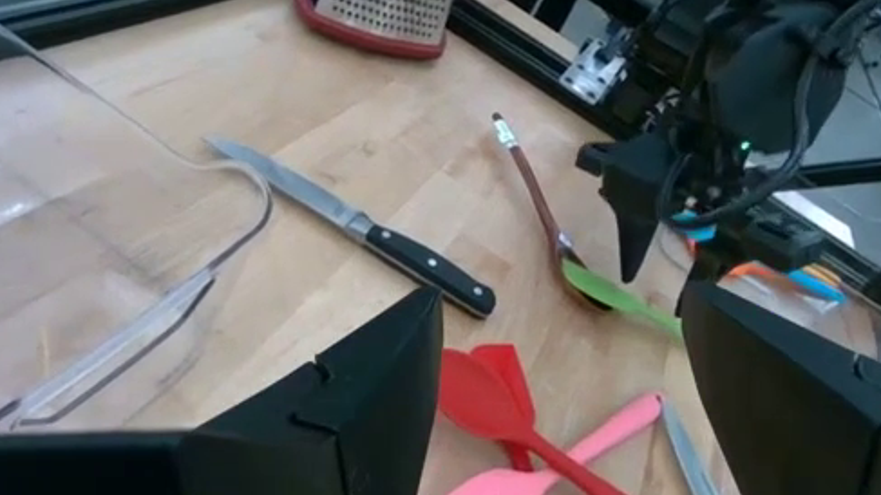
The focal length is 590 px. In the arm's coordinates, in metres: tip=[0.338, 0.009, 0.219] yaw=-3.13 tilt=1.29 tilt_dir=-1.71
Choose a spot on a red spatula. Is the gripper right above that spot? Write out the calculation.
Red spatula: pixel (476, 403)
Where the gripper would land: below the picture
Gap right in the picture ≈ 0.070 m
Gap up in the picture ≈ 0.108 m
Picture right, in the arm's axes = (cos(yaw), sin(yaw)) = (cos(-3.13), sin(-3.13)) = (-1.000, -0.012)
Picture up, in the arm's axes = (-sin(yaw), cos(yaw)) = (0.012, -1.000)
Move = gap right × picture right + gap up × picture up = 0.070 × (-1.000, -0.012) + 0.108 × (0.012, -1.000) = (-0.069, -0.109) m
New position = tip + move = (0.338, 0.009) + (-0.069, -0.109) = (0.269, -0.100) m
Length of the move = √((-0.069)² + (-0.109)²) = 0.129 m
Lined up (within 0.02 m)? 0.129 ≥ 0.02, so no
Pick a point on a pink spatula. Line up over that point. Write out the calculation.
Pink spatula: pixel (502, 494)
Where the gripper would land: below the picture
Gap right in the picture ≈ 0.092 m
Gap up in the picture ≈ 0.069 m
Picture right, in the arm's axes = (cos(yaw), sin(yaw)) = (cos(-3.13), sin(-3.13)) = (-1.000, -0.012)
Picture up, in the arm's axes = (-sin(yaw), cos(yaw)) = (0.012, -1.000)
Move = gap right × picture right + gap up × picture up = 0.092 × (-1.000, -0.012) + 0.069 × (0.012, -1.000) = (-0.091, -0.070) m
New position = tip + move = (0.338, 0.009) + (-0.091, -0.070) = (0.247, -0.061) m
Length of the move = √((-0.091)² + (-0.070)²) = 0.115 m
Lined up before moving (within 0.02 m)? 0.115 ≥ 0.02, so no
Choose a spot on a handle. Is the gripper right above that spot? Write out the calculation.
Handle: pixel (409, 255)
Where the gripper would land: below the picture
Gap right in the picture ≈ 0.020 m
Gap up in the picture ≈ 0.210 m
Picture right, in the arm's axes = (cos(yaw), sin(yaw)) = (cos(-3.13), sin(-3.13)) = (-1.000, -0.012)
Picture up, in the arm's axes = (-sin(yaw), cos(yaw)) = (0.012, -1.000)
Move = gap right × picture right + gap up × picture up = 0.020 × (-1.000, -0.012) + 0.210 × (0.012, -1.000) = (-0.017, -0.210) m
New position = tip + move = (0.338, 0.009) + (-0.017, -0.210) = (0.321, -0.201) m
Length of the move = √((-0.017)² + (-0.210)²) = 0.211 m
Lined up (within 0.02 m)? 0.211 ≥ 0.02, so no
